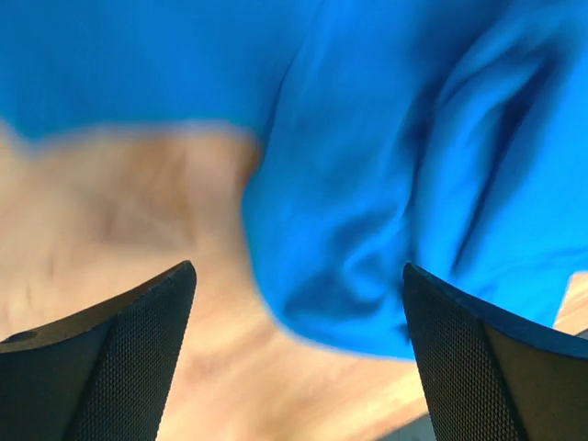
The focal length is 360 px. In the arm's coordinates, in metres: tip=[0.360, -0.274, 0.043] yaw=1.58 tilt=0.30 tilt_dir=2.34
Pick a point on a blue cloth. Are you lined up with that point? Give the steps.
Blue cloth: pixel (419, 124)
Where the gripper would land: (288, 241)
Error right in the picture: about 0.052 m
Error up in the picture: about 0.053 m
Picture right, in the arm's axes = (cos(yaw), sin(yaw)) = (cos(1.58), sin(1.58)) = (-0.009, 1.000)
Picture up, in the arm's axes = (-sin(yaw), cos(yaw)) = (-1.000, -0.009)
Move = error right * picture right + error up * picture up = 0.052 * (-0.009, 1.000) + 0.053 * (-1.000, -0.009) = (-0.053, 0.052) m
Goal = tip + move = (0.360, -0.274) + (-0.053, 0.052) = (0.307, -0.222) m
Distance to move = sqrt((-0.053)^2 + 0.052^2) = 0.074 m
Lined up (within 0.02 m)? 0.074 >= 0.02, so no
